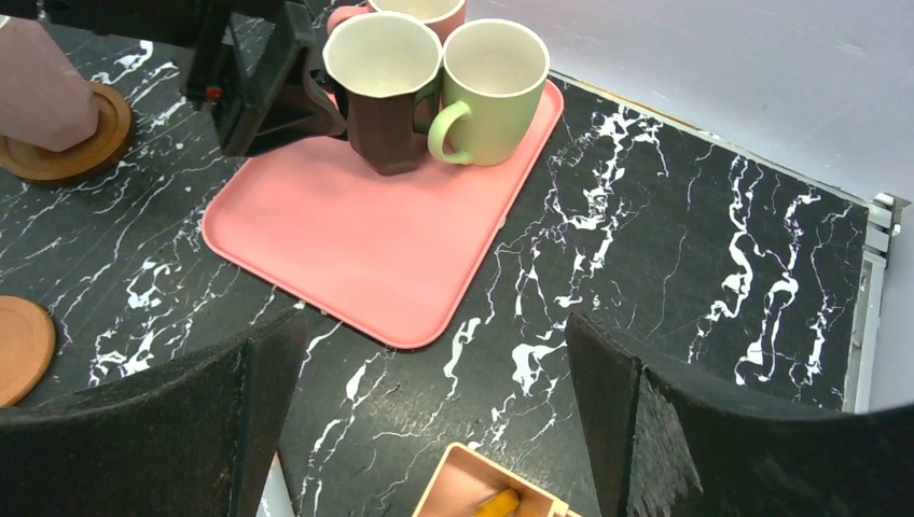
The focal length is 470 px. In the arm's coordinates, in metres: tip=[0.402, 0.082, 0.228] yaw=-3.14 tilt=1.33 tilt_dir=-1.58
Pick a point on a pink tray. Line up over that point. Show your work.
Pink tray: at (367, 241)
Spot straight below the gripper: (429, 417)
Error right in the picture ≈ -0.055 m
Error up in the picture ≈ 0.140 m
Picture right, in the arm's axes = (cos(yaw), sin(yaw)) = (cos(-3.14), sin(-3.14)) = (-1.000, -0.002)
Picture up, in the arm's axes = (-sin(yaw), cos(yaw)) = (0.002, -1.000)
Move = error right × picture right + error up × picture up = -0.055 × (-1.000, -0.002) + 0.140 × (0.002, -1.000) = (0.055, -0.140) m
New position = tip + move = (0.402, 0.082) + (0.055, -0.140) = (0.457, -0.058) m
Distance to move = √(0.055² + (-0.140)²) = 0.150 m
Lined up before moving (within 0.02 m)? 0.150 ≥ 0.02, so no
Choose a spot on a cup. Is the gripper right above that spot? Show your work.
Cup: at (496, 54)
Spot straight below the gripper: (429, 417)
Error right in the picture ≈ 0.049 m
Error up in the picture ≈ 0.269 m
Picture right, in the arm's axes = (cos(yaw), sin(yaw)) = (cos(-3.14), sin(-3.14)) = (-1.000, -0.002)
Picture up, in the arm's axes = (-sin(yaw), cos(yaw)) = (0.002, -1.000)
Move = error right × picture right + error up × picture up = 0.049 × (-1.000, -0.002) + 0.269 × (0.002, -1.000) = (-0.048, -0.269) m
New position = tip + move = (0.402, 0.082) + (-0.048, -0.269) = (0.354, -0.187) m
Distance to move = √((-0.048)² + (-0.269)²) = 0.273 m
Lined up (within 0.02 m)? 0.273 ≥ 0.02, so no
